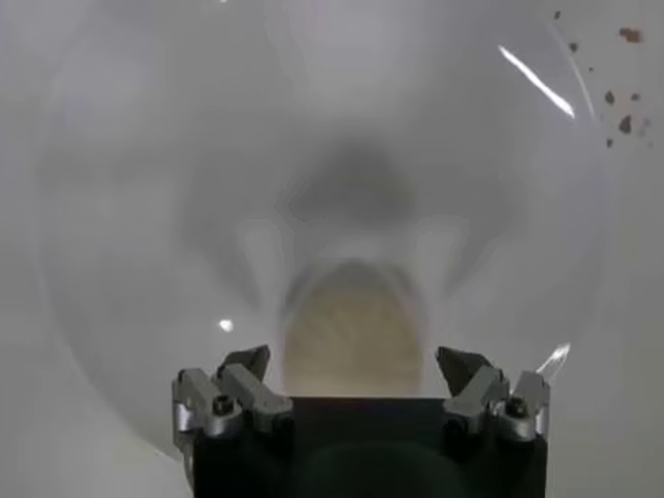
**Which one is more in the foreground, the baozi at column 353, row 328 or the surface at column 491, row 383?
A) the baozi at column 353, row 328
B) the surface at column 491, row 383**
B)

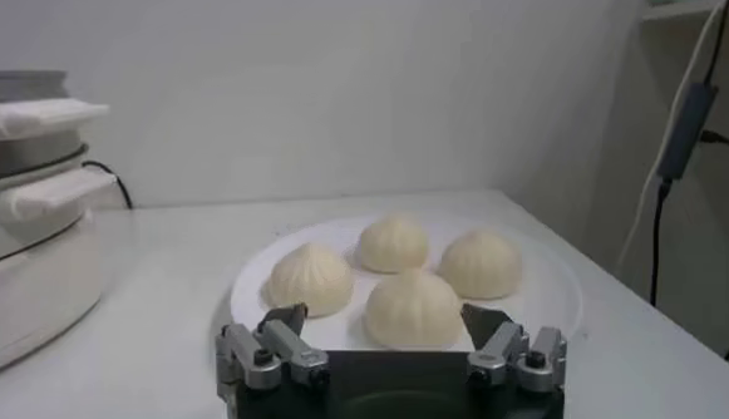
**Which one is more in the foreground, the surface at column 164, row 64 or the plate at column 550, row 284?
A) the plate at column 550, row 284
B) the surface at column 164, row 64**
A)

